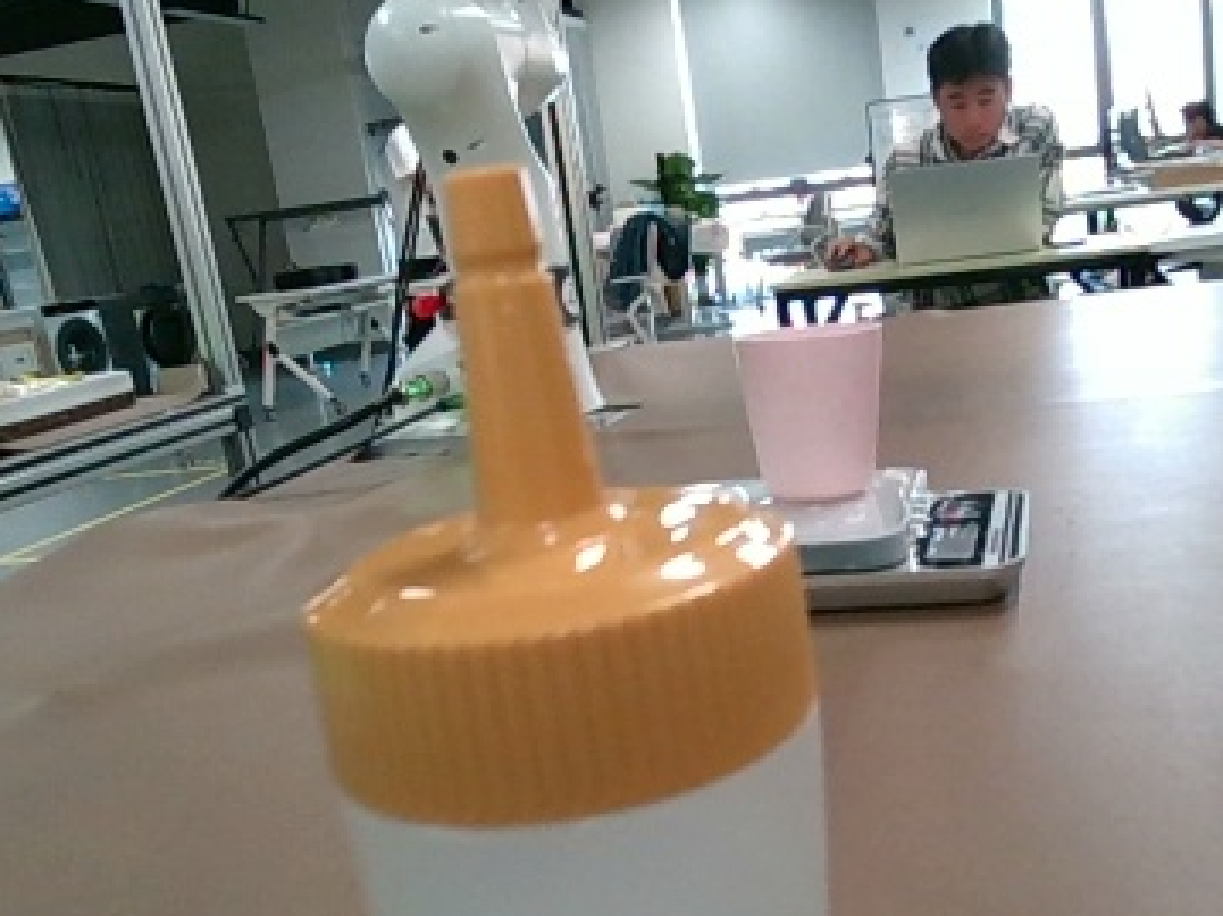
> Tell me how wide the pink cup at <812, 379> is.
6.4 cm
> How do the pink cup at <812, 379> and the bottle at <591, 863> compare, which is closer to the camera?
The bottle
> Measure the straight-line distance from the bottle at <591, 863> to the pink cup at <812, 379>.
53.2 cm
